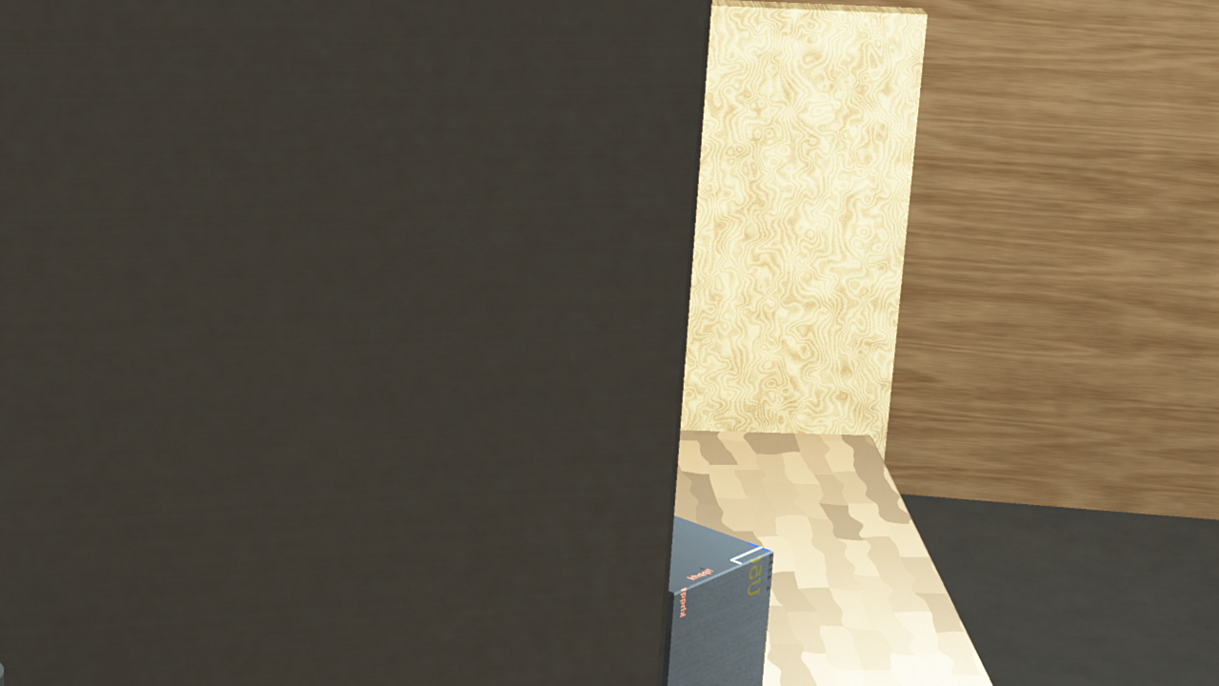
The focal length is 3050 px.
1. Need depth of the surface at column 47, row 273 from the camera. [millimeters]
Around 1069 mm
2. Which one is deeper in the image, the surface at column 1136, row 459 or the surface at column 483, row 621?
The surface at column 1136, row 459
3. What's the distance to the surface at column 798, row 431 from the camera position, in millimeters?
Around 2161 mm
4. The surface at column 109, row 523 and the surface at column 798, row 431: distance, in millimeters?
Around 1101 mm
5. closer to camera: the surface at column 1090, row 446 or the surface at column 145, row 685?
The surface at column 145, row 685
